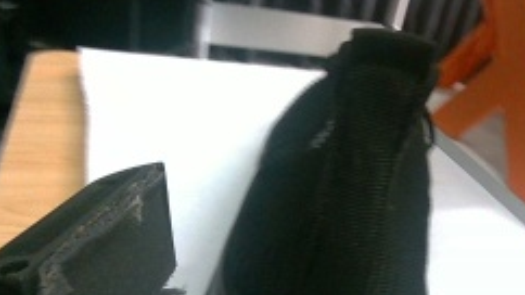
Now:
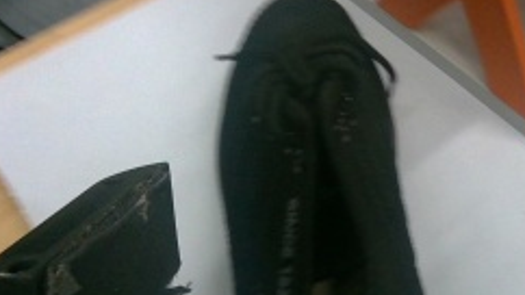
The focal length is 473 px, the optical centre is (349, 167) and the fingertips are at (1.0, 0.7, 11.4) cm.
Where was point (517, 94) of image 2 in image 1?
out of view
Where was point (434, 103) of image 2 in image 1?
[458, 186]
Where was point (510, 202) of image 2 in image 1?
[508, 260]
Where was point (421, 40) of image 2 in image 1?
[460, 148]
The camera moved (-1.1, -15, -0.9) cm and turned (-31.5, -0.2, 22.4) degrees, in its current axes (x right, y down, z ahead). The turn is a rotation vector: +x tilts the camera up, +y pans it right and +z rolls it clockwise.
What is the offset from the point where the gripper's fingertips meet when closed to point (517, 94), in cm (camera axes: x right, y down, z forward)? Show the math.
In image 1: out of view, so can't triangulate
Depth ≈ 26.6 cm
Right of the camera = (x - centre x) · depth / focal length = (517 - 349) · 26.6 / 473 = 9.4 cm
Down from the camera = (y - centre y) · depth / focal length = (94 - 167) · 26.6 / 473 = -4.1 cm
Offset = (right, down, depth) - fingertips = (9.4, -4.1, 26.6) - (1.0, 0.7, 11.4) = (8.4, -4.8, 15.2) cm
Between the fingers? no
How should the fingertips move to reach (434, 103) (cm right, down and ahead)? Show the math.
In image 1: (458, 186)
Lens distortion: small
Without the rotation = (458, 186) rotated by (31.5, 0.2, -22.4) degrees = (420, -145)
Shift in y = -145 - 103 = -248 px
Pixels from centre = -145 - 167 = -312 px
Depth = (focal length · move down - pixels from centre · move ahead) / shift = (473 · (-15) - (-312) · (-0.9)) / (-248) = (-7095 - 280.8) / (-248) = -7375.8 / (-248) = 29.7 cm
Right of the camera = (x - centre x) · depth / focal length = (434 - 349) · 29.7 / 473 = 5.3 cm
Down from the camera = (y - centre y) · depth / focal length = (103 - 167) · 29.7 / 473 = -4.0 cm
Offset = (right, down, depth) - fingertips = (5.3, -4.0, 29.7) - (1.0, 0.7, 11.4) = (4.3, -4.7, 18.3) cm
Between the fingers? no
